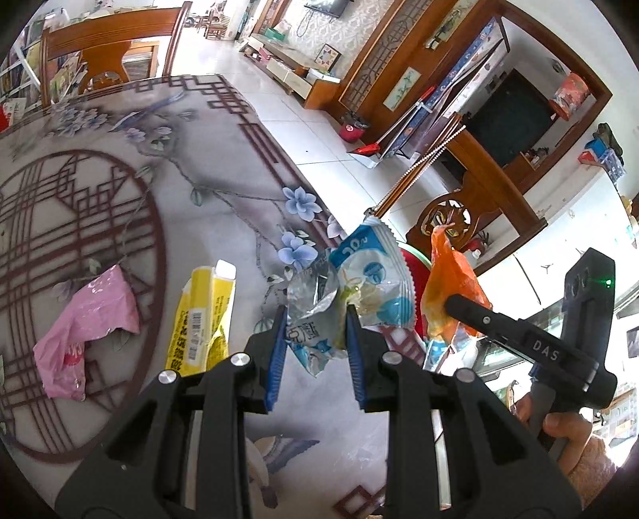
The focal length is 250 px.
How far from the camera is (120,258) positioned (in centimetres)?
20.0

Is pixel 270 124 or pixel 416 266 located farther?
pixel 270 124

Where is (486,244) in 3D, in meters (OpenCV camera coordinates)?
(1.329, -0.043, 1.613)

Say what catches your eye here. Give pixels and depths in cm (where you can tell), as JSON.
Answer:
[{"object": "orange bag", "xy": [451, 287], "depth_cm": 17.0}, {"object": "table", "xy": [120, 179], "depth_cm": 24.1}, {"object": "pink plastic bag", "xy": [88, 311]}, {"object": "yellow wrapper", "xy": [204, 315], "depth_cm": 17.3}]

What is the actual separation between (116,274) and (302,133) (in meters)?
2.056

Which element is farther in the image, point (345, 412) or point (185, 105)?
point (185, 105)

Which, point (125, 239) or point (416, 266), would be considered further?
point (416, 266)

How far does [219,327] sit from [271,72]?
324.4 cm

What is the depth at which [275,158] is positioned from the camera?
0.389 metres

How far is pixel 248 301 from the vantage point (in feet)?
0.805

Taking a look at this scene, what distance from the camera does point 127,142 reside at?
10.74 inches

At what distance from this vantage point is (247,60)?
2649 mm

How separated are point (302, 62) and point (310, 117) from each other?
80.0 cm

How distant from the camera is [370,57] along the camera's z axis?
1842 mm

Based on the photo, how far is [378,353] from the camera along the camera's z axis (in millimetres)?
85

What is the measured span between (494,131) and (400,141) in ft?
6.343

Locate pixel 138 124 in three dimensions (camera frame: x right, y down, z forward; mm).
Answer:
(-312, -220, 301)

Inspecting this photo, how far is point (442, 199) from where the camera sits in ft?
2.094
